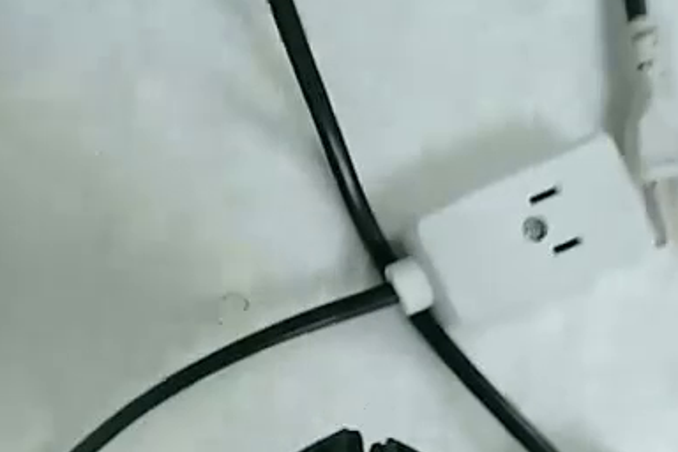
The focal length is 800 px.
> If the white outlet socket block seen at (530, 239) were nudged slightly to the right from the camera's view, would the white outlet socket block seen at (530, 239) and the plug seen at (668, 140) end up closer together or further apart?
Closer together.
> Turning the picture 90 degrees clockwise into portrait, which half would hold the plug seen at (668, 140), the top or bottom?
Bottom.
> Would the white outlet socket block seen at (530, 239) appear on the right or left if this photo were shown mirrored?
Left.
